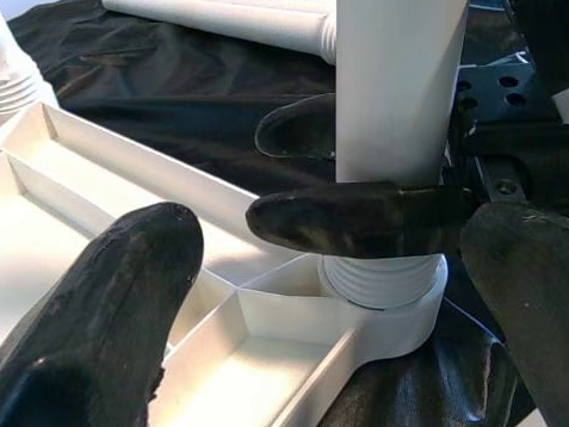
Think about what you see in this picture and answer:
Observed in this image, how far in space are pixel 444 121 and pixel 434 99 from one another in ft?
0.033

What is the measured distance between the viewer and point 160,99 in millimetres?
370

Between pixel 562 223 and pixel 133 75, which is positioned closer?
pixel 562 223

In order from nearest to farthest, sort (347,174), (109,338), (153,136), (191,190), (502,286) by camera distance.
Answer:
1. (109,338)
2. (502,286)
3. (347,174)
4. (191,190)
5. (153,136)

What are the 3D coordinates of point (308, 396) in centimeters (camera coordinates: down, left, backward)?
(6.3, -0.8, -17.0)

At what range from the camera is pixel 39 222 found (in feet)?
0.880

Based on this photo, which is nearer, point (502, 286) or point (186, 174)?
point (502, 286)

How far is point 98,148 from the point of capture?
0.993 feet

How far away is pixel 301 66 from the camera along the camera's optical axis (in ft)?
1.299

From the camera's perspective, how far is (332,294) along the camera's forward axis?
7.68 inches

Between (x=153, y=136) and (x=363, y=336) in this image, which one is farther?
(x=153, y=136)

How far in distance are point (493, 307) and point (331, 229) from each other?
0.067 metres

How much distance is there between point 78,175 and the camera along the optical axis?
0.294 meters

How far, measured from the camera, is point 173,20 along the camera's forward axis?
498 mm

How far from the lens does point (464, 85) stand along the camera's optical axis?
0.158m

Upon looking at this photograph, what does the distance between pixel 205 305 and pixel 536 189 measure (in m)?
0.136

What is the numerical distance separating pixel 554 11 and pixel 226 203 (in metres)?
0.172

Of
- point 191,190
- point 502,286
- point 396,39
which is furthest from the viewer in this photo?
point 191,190

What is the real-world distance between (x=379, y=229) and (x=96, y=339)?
0.345 feet

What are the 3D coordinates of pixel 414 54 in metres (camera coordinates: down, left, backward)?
(-0.043, -0.035, -0.128)

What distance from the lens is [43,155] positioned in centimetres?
31.5

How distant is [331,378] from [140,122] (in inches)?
9.72

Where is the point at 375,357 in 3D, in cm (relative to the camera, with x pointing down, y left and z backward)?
(5.9, -3.7, -19.9)
